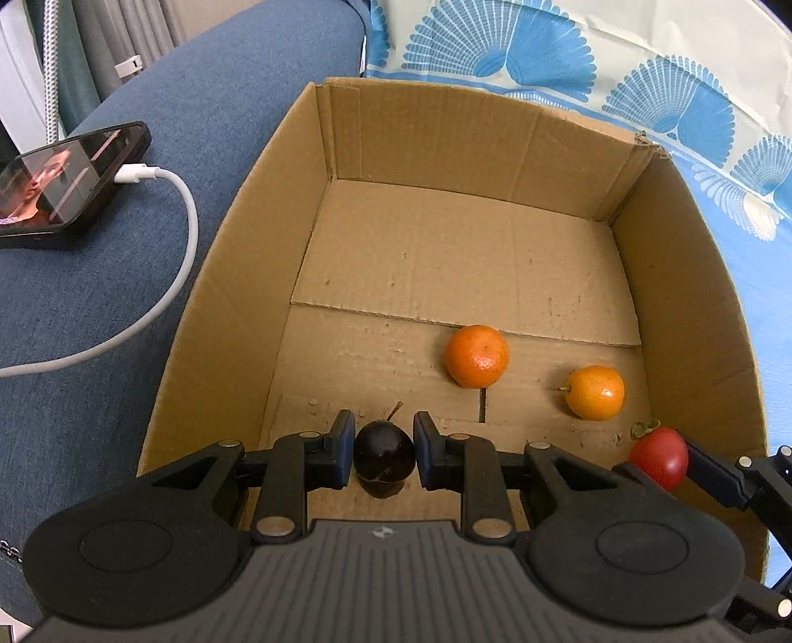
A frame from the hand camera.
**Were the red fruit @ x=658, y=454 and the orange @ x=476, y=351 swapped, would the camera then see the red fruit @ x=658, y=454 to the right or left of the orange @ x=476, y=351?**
Left.

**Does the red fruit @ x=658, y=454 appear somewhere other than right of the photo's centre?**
No.

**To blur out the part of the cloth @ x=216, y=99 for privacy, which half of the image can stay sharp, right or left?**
Right.

